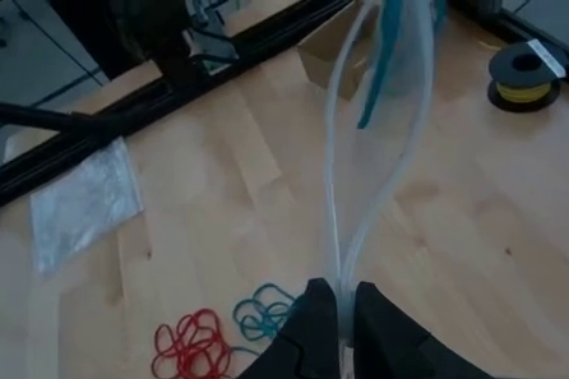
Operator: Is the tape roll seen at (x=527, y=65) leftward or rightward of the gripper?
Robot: I'd say right.
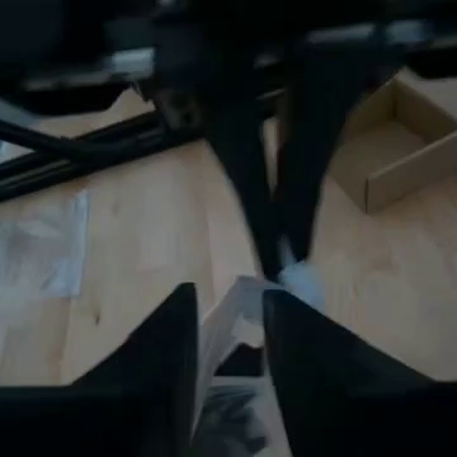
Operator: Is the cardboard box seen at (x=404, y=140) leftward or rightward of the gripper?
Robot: I'd say right.
